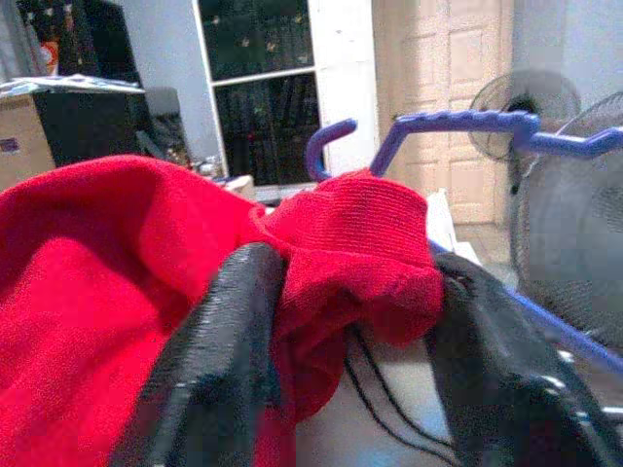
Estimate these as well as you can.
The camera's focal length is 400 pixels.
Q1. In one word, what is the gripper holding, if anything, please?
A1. Garment

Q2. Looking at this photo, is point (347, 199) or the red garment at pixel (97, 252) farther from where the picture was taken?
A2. the red garment at pixel (97, 252)

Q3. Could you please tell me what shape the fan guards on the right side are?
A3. The fan guards are round.

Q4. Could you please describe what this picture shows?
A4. A gripper with two dark fingers holds a red garment near a purple-blue hanger in a room with a door, a dark window and fans.

